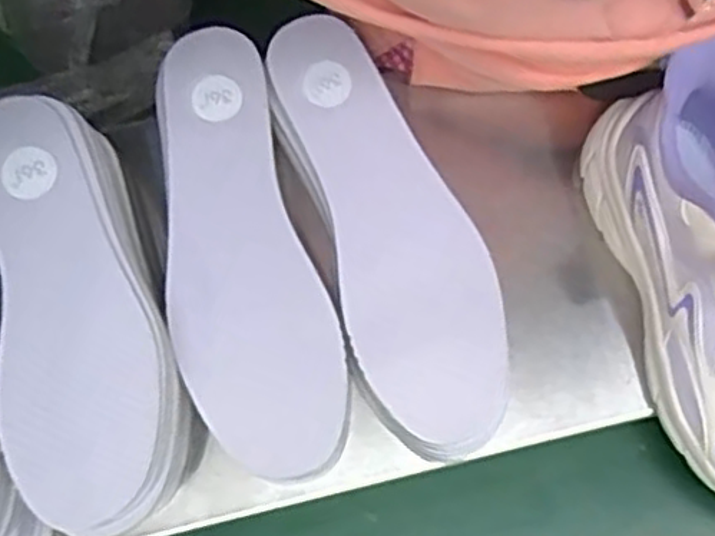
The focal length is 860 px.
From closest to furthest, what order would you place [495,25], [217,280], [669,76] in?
[495,25] < [669,76] < [217,280]

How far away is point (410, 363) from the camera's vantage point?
1.421 feet

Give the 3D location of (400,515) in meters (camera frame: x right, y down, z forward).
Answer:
(0.024, 0.137, 0.476)

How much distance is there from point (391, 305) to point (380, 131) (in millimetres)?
96

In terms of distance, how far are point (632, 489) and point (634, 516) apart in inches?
0.59

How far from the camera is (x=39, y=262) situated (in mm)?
427

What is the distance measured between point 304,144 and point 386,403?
146 mm

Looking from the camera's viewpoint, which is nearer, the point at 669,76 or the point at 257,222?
the point at 669,76

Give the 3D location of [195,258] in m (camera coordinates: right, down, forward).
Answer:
(-0.084, -0.005, 0.457)

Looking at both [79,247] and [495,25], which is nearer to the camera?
[495,25]

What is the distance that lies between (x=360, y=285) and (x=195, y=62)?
0.15 metres

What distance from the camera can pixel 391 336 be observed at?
0.44m

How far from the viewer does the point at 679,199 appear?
40.7 cm

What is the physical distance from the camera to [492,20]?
0.29 meters

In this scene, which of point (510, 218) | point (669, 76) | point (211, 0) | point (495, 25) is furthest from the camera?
point (211, 0)

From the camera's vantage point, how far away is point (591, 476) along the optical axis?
478 mm

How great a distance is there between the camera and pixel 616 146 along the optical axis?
461 mm

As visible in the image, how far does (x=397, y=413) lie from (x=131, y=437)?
0.13 m

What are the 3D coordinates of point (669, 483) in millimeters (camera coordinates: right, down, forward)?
(176, 121, 475)

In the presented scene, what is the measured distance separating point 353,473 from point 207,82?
228mm

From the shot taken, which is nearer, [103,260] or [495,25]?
[495,25]

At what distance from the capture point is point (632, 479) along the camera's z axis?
0.48m

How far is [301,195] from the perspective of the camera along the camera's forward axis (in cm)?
46.5
